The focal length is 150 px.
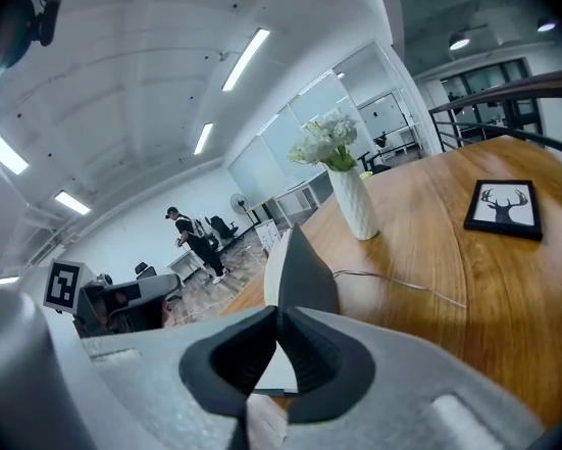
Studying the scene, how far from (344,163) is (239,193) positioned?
5735mm

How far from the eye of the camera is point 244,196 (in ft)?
18.414

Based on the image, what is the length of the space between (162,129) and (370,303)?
465.4 centimetres

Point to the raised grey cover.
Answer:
(304, 270)

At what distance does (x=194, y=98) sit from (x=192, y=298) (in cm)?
430.6

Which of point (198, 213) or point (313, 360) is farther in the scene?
point (198, 213)

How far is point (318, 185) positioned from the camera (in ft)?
11.808

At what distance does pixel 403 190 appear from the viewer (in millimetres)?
452

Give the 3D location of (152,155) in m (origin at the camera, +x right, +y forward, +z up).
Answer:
(-3.616, 3.391, 1.998)

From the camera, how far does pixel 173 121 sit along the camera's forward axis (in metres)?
2.864

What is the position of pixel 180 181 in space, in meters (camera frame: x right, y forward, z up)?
(-3.369, 4.516, 1.493)

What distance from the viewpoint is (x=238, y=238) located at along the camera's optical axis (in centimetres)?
532.4

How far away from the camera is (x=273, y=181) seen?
4.429m

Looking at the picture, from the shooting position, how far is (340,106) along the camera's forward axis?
2491 millimetres

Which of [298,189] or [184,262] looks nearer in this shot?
[298,189]

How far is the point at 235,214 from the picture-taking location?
5467mm

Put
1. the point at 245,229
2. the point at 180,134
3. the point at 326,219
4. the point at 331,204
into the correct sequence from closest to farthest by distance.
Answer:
the point at 326,219
the point at 331,204
the point at 180,134
the point at 245,229

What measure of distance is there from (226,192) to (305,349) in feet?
19.190
